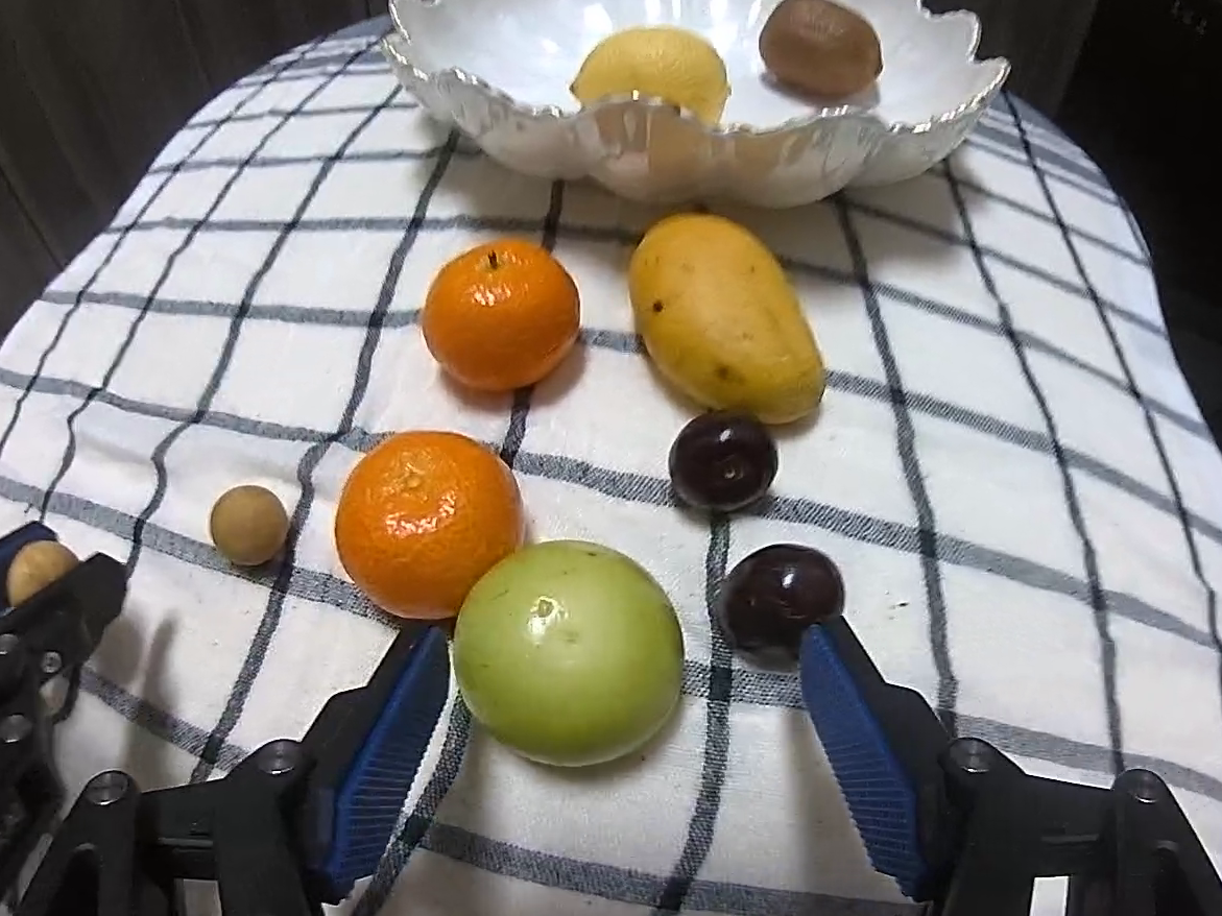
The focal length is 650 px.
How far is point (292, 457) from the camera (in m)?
0.18
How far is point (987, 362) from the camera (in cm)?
20.0
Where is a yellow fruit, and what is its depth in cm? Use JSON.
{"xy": [720, 320], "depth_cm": 17.0}
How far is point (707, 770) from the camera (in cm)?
13.4
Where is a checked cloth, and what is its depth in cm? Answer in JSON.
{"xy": [1010, 476], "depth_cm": 17.5}
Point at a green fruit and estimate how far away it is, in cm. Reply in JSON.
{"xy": [570, 641], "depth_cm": 11.0}
